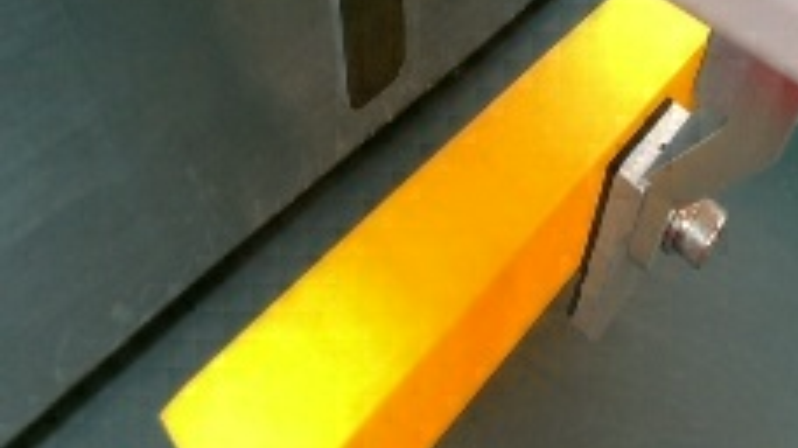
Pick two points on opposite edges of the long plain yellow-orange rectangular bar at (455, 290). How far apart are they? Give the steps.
Real size: about 5.4 cm
Edge pixels: (367, 218), (516, 340)
Size in the image = sqrt((516 - 367)^2 + (340 - 218)^2) = 193 px
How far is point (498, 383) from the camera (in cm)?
16.9
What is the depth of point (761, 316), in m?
0.176
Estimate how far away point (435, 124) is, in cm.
23.0
